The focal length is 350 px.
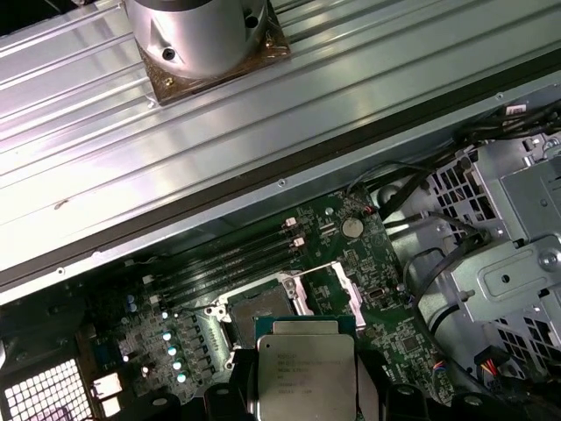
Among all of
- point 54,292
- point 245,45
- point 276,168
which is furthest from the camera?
point 245,45

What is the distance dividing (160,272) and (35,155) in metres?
0.21

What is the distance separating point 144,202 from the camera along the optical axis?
0.38 meters

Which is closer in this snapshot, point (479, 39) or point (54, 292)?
point (54, 292)

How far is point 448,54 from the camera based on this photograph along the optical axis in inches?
15.06

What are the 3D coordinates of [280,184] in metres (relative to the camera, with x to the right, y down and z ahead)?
(0.000, -0.018, 0.200)

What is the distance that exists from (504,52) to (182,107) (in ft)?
1.19

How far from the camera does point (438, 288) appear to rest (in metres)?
0.34

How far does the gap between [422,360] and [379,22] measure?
36.4cm

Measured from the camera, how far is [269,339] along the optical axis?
144 millimetres

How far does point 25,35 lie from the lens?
0.41m

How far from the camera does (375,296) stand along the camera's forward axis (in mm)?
328

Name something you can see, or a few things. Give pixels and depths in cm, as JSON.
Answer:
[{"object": "cpu", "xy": [306, 378], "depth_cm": 14.2}]

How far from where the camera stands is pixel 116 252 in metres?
0.20

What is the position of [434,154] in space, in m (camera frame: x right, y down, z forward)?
(0.154, -0.061, 0.346)

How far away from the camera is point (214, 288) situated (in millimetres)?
340

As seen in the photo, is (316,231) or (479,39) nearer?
(316,231)

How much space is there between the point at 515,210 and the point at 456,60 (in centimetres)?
20.8
